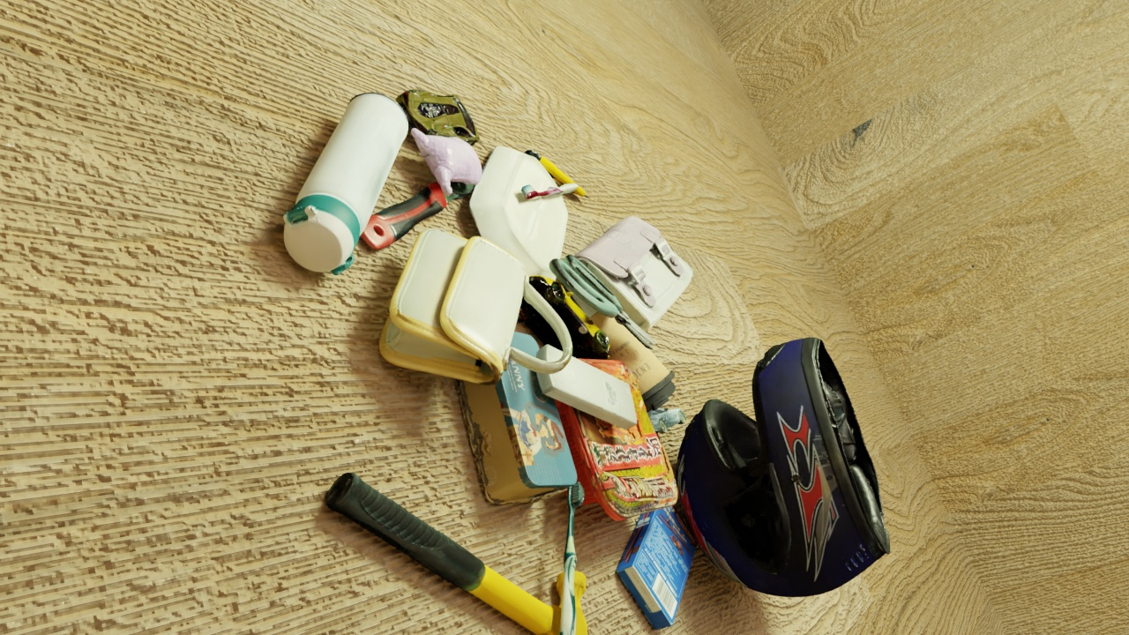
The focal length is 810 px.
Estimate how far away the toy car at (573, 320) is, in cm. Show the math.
Edges: (529, 279), (608, 356)
Physical span parallel to the image plane: about 13.3 cm
Apparent span = sqrt((608 - 529)^2 + (356 - 279)^2) = 110 px
Distance from the camera = focal length * physical span / apparent span = 810 * 13.3 / 110 = 97.9 cm
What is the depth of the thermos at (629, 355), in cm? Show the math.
Edges: (598, 313), (663, 404)
Physical span parallel to the image plane: about 14.6 cm
Apparent span = sqrt((663 - 598)^2 + (404 - 313)^2) = 112 px
Distance from the camera = focal length * physical span / apparent span = 810 * 14.6 / 112 = 105.6 cm
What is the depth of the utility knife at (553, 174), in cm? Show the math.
Edges: (528, 150), (584, 197)
Physical span parallel to the image plane: about 10.9 cm
Apparent span = sqrt((584 - 528)^2 + (197 - 150)^2) = 73 px
Distance from the camera = focal length * physical span / apparent span = 810 * 10.9 / 73 = 120.9 cm
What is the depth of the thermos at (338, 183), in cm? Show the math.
Edges: (379, 94), (305, 269)
Physical span parallel to the image plane: about 18.0 cm
Apparent span = sqrt((379 - 305)^2 + (269 - 94)^2) = 190 px
Distance from the camera = focal length * physical span / apparent span = 810 * 18.0 / 190 = 76.7 cm
